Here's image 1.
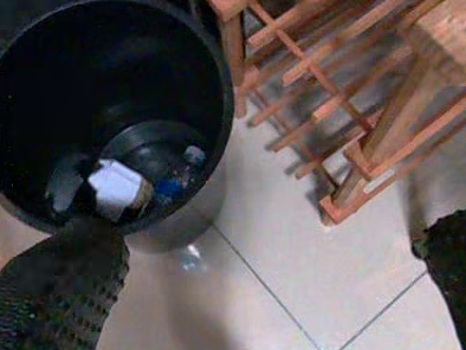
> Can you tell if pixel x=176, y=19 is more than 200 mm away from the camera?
yes
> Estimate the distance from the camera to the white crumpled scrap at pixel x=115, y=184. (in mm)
669 mm
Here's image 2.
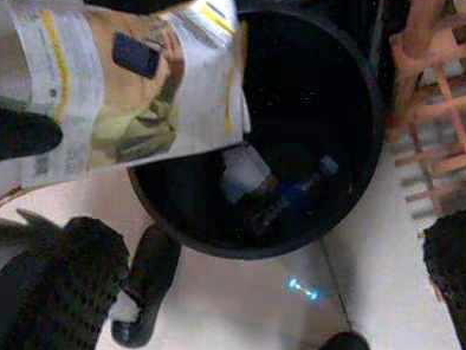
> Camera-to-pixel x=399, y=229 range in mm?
625 mm
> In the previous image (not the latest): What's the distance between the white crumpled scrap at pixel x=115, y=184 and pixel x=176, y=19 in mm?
281 mm
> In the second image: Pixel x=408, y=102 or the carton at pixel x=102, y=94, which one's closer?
the carton at pixel x=102, y=94
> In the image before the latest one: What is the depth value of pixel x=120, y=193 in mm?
665 mm
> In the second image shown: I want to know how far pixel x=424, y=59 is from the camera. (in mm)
393 mm
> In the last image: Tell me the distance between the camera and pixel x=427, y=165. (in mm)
617 mm
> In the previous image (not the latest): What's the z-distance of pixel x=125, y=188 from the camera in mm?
667 mm
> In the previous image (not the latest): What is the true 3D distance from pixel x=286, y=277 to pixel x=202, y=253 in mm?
121 mm
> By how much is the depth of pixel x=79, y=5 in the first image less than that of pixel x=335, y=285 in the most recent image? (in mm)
153 mm
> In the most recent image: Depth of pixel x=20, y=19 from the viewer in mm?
207 mm
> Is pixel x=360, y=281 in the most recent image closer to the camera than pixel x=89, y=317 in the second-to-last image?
no
